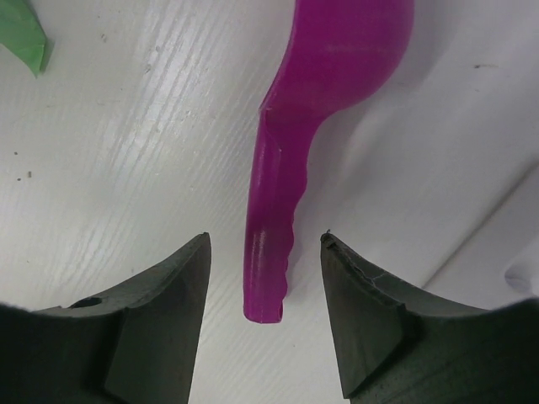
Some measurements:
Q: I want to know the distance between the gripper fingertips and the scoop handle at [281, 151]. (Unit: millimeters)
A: 44
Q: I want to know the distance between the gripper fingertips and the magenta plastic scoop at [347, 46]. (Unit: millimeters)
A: 85
